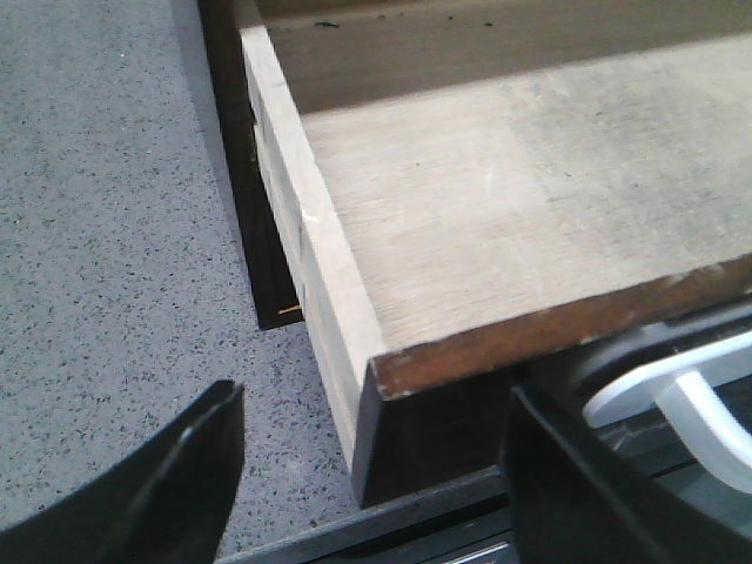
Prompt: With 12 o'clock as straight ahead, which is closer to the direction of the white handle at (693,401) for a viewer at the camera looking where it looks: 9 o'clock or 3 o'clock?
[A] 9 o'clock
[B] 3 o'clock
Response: B

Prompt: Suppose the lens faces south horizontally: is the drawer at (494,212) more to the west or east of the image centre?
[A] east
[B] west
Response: B

